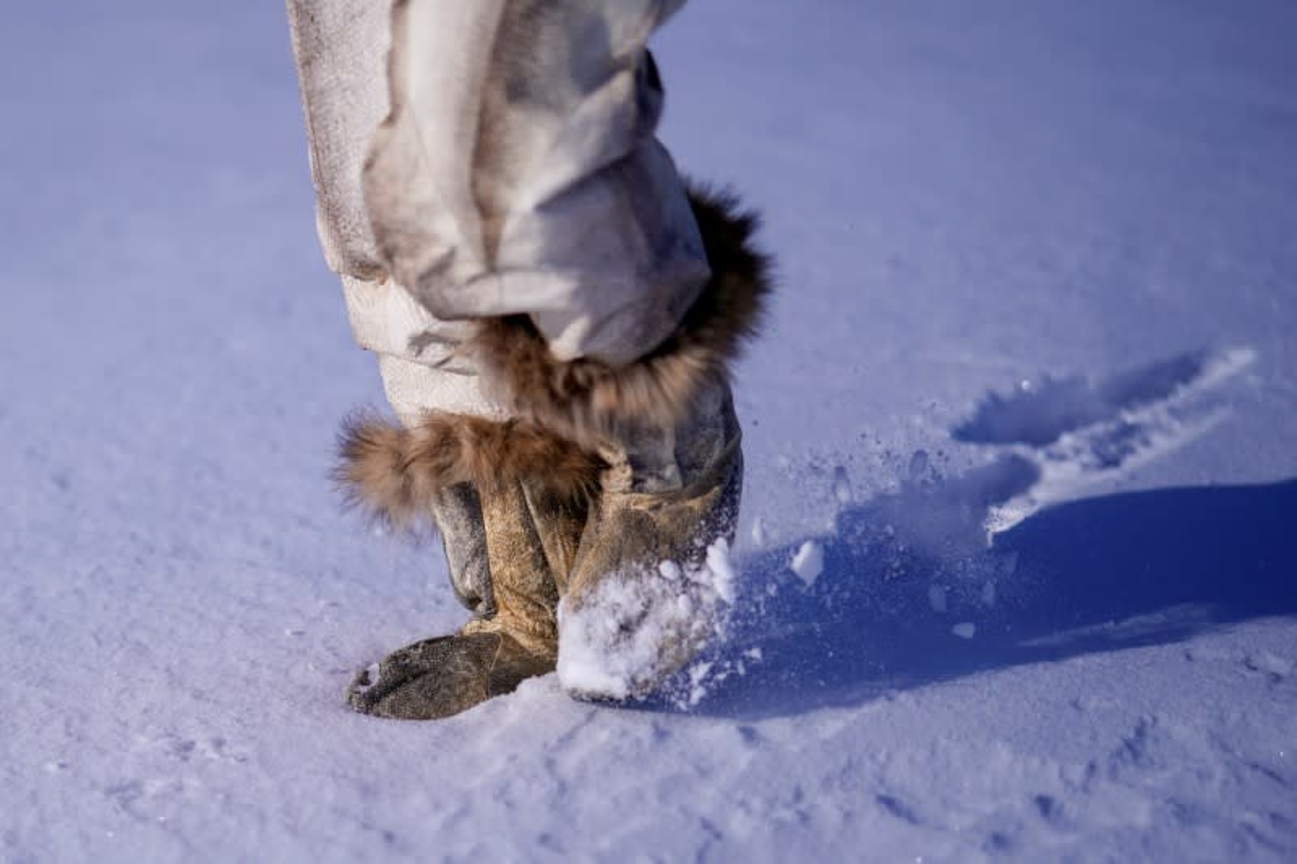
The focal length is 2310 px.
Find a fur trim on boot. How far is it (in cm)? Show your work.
Position in the image: (650, 375)
Edges: (517, 414), (767, 268)
Apparent span = √((767 − 517)² + (414 − 268)²) = 290 px
Actual span ≈ 18.5 cm
Distance = focal length × actual span / apparent span = 2310 × 18.5 / 290 = 147.4 cm
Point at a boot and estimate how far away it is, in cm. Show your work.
Position in the image: (652, 555)
Edges: (600, 697), (717, 386)
Apparent span = √((717 − 600)² + (697 − 386)²) = 332 px
Actual span ≈ 22.6 cm
Distance = focal length × actual span / apparent span = 2310 × 22.6 / 332 = 157.2 cm
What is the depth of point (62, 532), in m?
1.938
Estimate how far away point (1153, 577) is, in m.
1.778
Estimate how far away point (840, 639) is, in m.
1.687
